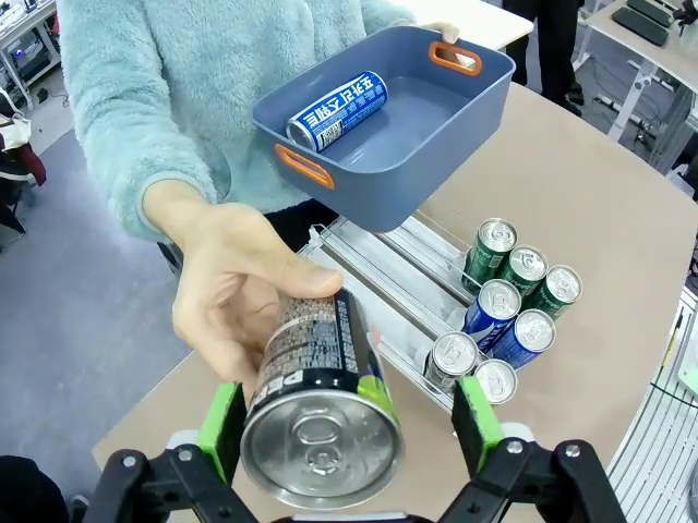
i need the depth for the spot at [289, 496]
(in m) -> 0.121 meters.
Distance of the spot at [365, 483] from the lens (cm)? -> 11.8 centimeters.
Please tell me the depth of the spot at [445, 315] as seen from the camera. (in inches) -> 22.4 inches.
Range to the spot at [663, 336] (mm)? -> 526 millimeters.
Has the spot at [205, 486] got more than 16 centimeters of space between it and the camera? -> No.
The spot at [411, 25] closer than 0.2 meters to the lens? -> No.
